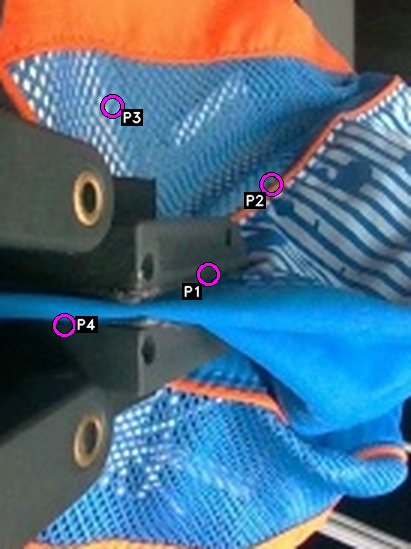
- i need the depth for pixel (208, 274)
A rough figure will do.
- Pixel (208, 274) has a depth from the camera of 10 cm.
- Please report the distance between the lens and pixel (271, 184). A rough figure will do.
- Pixel (271, 184) sits 14 cm from the camera.
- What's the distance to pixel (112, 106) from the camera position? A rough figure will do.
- The z-distance from the camera to pixel (112, 106) is 11 cm.
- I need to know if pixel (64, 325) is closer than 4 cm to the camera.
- no
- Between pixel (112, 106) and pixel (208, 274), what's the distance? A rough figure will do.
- The real-world distance between pixel (112, 106) and pixel (208, 274) is approximately 4 cm.
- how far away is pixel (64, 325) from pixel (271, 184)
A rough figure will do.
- Measured point to point, pixel (271, 184) and pixel (64, 325) are 7 cm apart.
